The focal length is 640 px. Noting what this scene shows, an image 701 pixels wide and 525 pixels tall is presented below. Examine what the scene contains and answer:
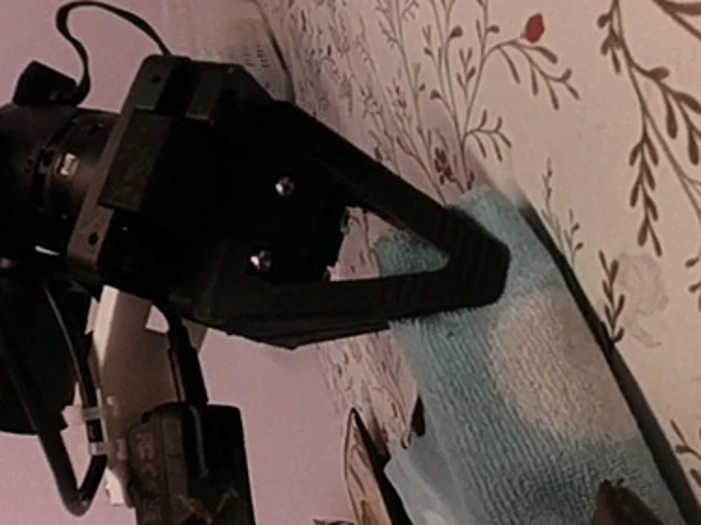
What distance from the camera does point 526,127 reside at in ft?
0.56

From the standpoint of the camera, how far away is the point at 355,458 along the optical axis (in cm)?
55.1

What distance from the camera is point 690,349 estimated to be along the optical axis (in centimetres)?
12.1

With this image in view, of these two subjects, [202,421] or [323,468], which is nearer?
[202,421]

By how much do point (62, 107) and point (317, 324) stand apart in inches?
5.25

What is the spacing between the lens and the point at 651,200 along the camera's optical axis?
4.88 inches

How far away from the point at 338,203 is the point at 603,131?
3.24 inches

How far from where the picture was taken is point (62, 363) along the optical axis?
0.23m

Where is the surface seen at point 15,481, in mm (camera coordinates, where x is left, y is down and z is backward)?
(401, 265, -663)

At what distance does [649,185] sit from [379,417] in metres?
0.38

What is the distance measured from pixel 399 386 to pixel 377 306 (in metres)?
0.24

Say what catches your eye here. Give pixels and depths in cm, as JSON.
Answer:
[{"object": "blue towel", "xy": [545, 404], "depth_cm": 13.6}]

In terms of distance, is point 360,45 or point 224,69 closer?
point 224,69

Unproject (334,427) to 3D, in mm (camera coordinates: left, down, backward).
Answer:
(20, 191, -723)

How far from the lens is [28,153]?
207mm

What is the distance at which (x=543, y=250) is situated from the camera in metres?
0.17

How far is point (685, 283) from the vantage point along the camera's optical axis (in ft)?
0.39
